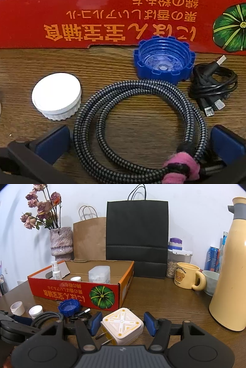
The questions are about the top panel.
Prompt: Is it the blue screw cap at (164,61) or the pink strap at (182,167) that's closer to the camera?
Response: The pink strap

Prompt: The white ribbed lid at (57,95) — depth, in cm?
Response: 16.4 centimeters

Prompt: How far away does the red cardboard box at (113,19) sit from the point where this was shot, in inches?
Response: 7.9 inches

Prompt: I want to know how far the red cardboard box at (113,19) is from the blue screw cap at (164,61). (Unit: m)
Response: 0.063 meters

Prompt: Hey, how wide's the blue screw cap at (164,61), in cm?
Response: 5.5 centimeters

